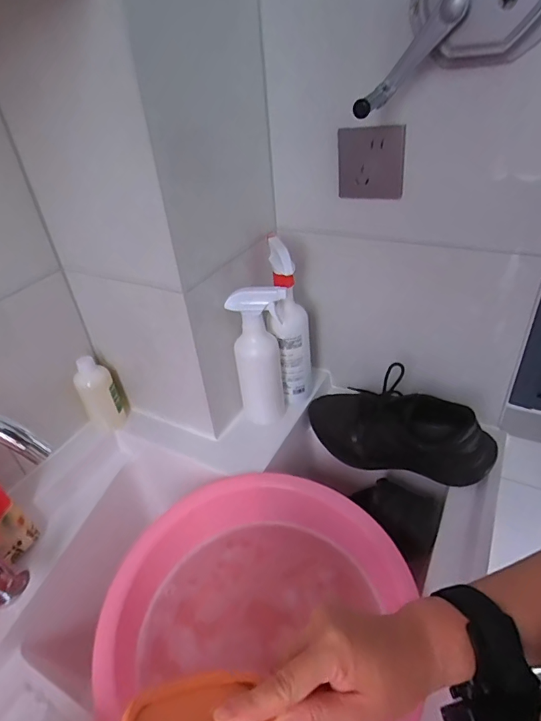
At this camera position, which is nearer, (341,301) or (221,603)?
(221,603)

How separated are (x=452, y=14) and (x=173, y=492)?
2.394 feet

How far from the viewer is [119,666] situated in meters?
0.493

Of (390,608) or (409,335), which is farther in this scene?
(409,335)

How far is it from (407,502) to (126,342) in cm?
47.5

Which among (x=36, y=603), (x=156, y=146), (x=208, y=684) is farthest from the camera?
(x=156, y=146)

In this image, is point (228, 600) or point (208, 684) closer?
point (208, 684)

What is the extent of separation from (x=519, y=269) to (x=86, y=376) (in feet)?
2.128

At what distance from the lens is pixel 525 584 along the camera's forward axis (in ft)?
1.120

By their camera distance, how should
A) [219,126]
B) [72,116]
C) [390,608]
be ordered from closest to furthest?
1. [72,116]
2. [390,608]
3. [219,126]

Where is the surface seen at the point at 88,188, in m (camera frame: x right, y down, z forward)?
(-0.219, -0.207, 0.525)

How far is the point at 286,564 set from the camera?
599 millimetres

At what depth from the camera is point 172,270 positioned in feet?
1.745

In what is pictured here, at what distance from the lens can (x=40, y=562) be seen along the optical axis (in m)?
0.609

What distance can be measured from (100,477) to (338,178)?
0.589 meters

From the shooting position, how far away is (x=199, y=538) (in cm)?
62.2

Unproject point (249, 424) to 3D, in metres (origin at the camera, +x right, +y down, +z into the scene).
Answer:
(-0.034, 0.104, 0.716)

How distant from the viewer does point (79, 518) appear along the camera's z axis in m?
0.672

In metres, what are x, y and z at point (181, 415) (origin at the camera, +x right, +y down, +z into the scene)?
(-0.146, 0.090, 0.716)

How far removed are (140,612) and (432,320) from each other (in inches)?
23.51

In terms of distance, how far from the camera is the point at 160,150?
748mm

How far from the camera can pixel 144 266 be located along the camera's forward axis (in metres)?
0.554

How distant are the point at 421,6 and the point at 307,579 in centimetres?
67.0
